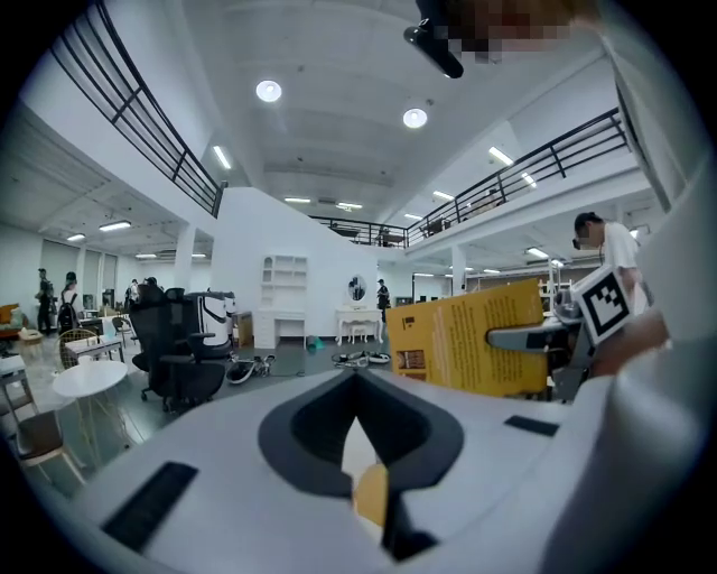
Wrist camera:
Q: i need the depth for the surface at x=291, y=331
A: Its depth is about 11.5 ft.
Q: Distance from camera: which is greater, the surface at x=427, y=183 or the surface at x=392, y=294?
A: The farther one is the surface at x=392, y=294.
Q: Is the surface at x=399, y=344 less than 0.5 ft out from the lens? Yes or no?
A: no
Q: The surface at x=292, y=155 or the surface at x=431, y=360, farther from camera?
A: The surface at x=292, y=155, by depth.
